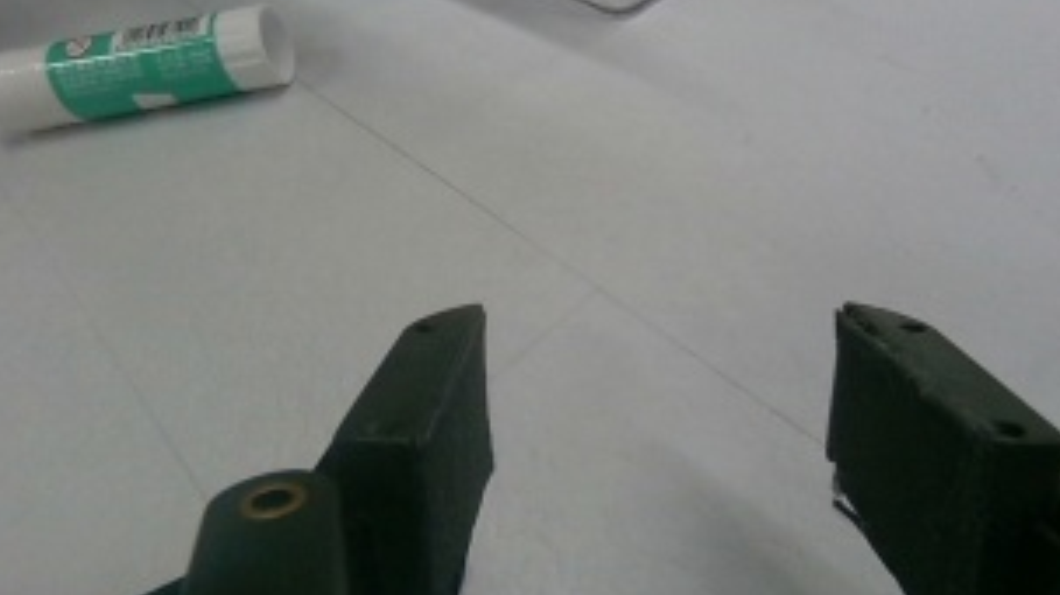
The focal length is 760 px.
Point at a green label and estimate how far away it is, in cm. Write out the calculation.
Pixel: (148, 68)
Edges: (53, 84), (219, 55)
Size in pixels = sqrt((219 - 53)^2 + (84 - 55)^2) = 169 px
Real size ≈ 5.5 cm
Depth = focal length * real size / size in pixels = 760 * 5.5 / 169 = 24.7 cm
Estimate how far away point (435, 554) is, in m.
0.076
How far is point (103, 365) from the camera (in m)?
0.187
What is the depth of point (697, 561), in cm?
13.5
